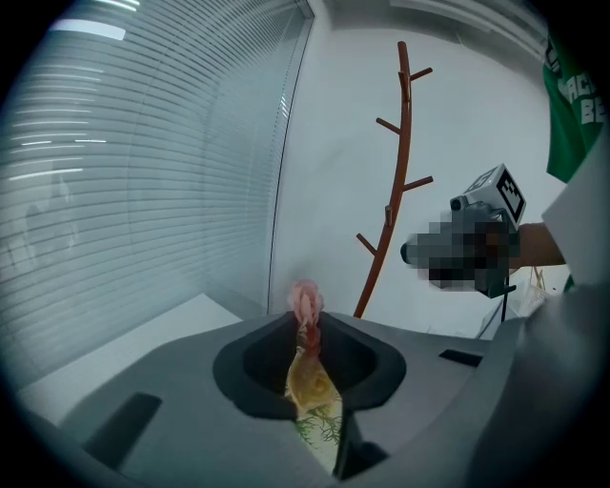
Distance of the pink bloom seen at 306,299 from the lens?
91 millimeters
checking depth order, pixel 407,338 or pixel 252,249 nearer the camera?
pixel 407,338
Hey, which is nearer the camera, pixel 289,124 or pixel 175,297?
pixel 175,297
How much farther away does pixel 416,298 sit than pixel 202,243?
253 millimeters
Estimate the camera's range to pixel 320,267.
703 millimeters
